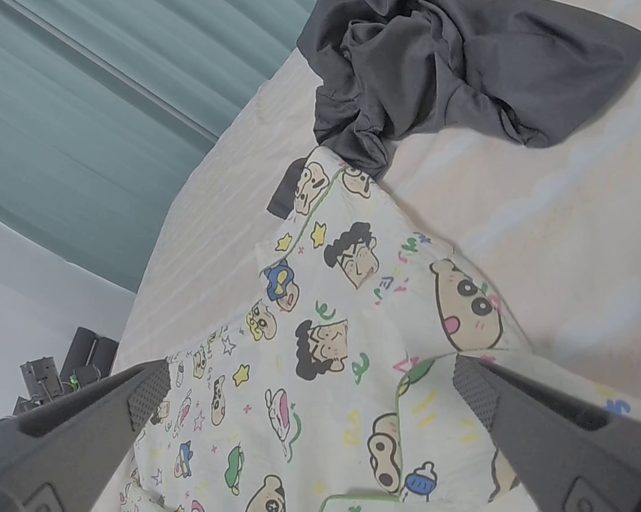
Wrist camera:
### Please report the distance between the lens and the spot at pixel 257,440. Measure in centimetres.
~22.4 centimetres

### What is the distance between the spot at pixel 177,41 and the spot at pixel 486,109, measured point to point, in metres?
~1.434 metres

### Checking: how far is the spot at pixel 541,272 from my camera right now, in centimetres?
~13.7 centimetres

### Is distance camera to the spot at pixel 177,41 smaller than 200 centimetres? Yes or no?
yes

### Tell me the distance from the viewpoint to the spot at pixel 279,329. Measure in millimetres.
~255 millimetres

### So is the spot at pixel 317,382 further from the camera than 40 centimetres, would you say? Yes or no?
no

